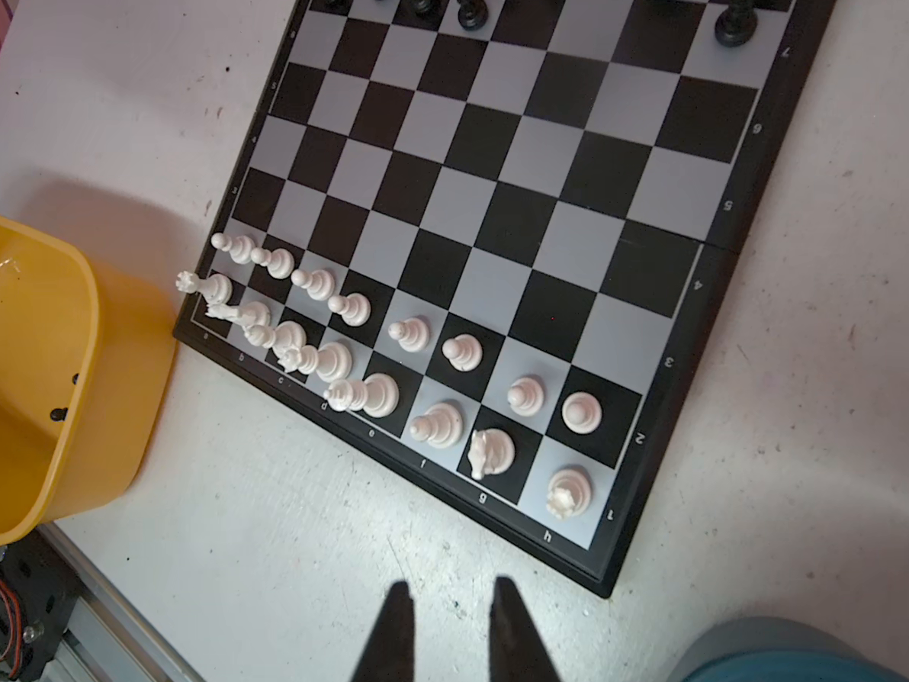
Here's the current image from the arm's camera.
(1) The board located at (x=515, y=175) sits on which side of the fingers, left or right?
Solution: right
(2) Need the vertical delta between the gripper's pointing axis and the black pawn located at (x=739, y=19) in tool coordinates. A rough figure will do.
Solution: up: 0.09m
(3) Figure out if the end effector must move up or down in its own image frame to point at the board.
Solution: up
(4) side-to-side offset of the black pawn located at (x=739, y=19) from fingertips
A rough figure will do.
Solution: right: 0.12m
(5) If the hand keeps moving straight where it points, how far until the fingertips are level with the board? A rough figure will do.
Solution: around 0.19m
